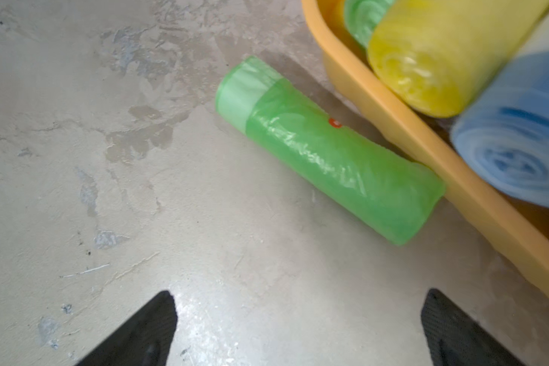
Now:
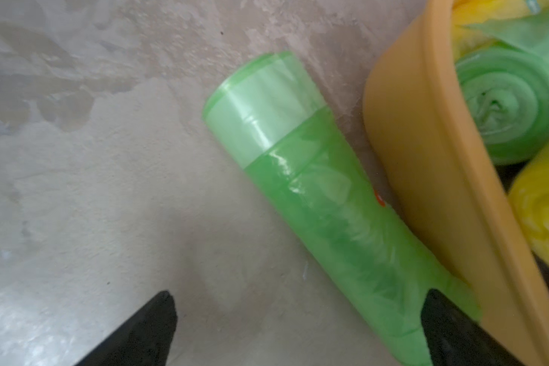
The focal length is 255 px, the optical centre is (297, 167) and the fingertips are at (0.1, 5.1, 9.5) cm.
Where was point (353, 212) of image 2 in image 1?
[309, 135]
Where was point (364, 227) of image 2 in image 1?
[319, 143]
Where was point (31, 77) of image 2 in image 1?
[146, 128]
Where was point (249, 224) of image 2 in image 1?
[267, 174]
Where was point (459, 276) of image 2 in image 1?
[416, 161]
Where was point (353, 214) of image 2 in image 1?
[309, 137]
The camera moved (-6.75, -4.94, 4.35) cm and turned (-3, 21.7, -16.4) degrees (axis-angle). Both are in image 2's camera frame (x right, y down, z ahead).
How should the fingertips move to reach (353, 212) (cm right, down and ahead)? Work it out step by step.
Match in image 1: (309, 135)
Lens distortion: small
Corrected for the turn = (309, 135) rotated by (3, -21.7, 16.4) degrees = (222, 110)
Parallax in x = 222 − 353 = -131 px
Pixels from centre = 222 − 297 = -75 px
Depth = (focal length × move right − pixels from centre × move ahead) / parallax = (255 × (-6.75) − (-75) × 4.35) / (-131) = (-1721.25 − (-326.25)) / (-131) = -1395 / (-131) = 10.6 cm
Right of the camera = (x − centre x) × depth / focal length = (353 − 297) × 10.6 / 255 = 2.3 cm
Down from the camera = (y − centre y) × depth / focal length = (212 − 167) × 10.6 / 255 = 1.9 cm
From the fingertips = (right, down, depth) − fingertips = (2.3, 1.9, 10.6) − (0.1, 5.1, 9.5) = (2.2, -3.2, 1.1) cm
Between the fingers? no
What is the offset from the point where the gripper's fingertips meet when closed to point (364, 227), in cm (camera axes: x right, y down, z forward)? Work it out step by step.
Match in image 1: (319, 143)
Lens distortion: small
Corrected for the turn = (319, 143) rotated by (3, -21.7, 16.4) degrees = (230, 122)
Parallax in x = 230 − 364 = -134 px
Pixels from centre = 230 − 297 = -67 px
Depth = (focal length × move right − pixels from centre × move ahead) / parallax = (255 × (-6.75) − (-67) × 4.35) / (-134) = (-1721.25 − (-291.45)) / (-134) = -1429.8 / (-134) = 10.7 cm
Right of the camera = (x − centre x) × depth / focal length = (364 − 297) × 10.7 / 255 = 2.8 cm
Down from the camera = (y − centre y) × depth / focal length = (227 − 167) × 10.7 / 255 = 2.5 cm
From the fingertips = (right, down, depth) − fingertips = (2.8, 2.5, 10.7) − (0.1, 5.1, 9.5) = (2.7, -2.6, 1.2) cm
Between the fingers? no
